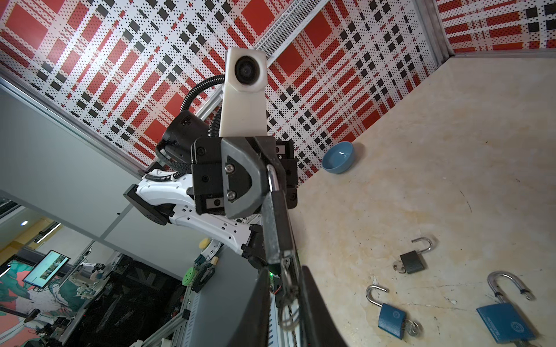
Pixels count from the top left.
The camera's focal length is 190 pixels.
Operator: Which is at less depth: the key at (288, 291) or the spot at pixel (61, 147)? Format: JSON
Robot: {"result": "key at (288, 291)"}
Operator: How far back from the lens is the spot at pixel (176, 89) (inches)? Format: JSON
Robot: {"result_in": 24.4}
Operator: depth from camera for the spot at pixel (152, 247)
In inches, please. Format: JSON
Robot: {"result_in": 35.2}
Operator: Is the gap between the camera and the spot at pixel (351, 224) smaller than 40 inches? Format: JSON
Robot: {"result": true}
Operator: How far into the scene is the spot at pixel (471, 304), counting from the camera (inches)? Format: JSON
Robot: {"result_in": 10.9}
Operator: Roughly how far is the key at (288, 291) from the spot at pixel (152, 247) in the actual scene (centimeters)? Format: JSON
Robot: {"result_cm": 105.2}
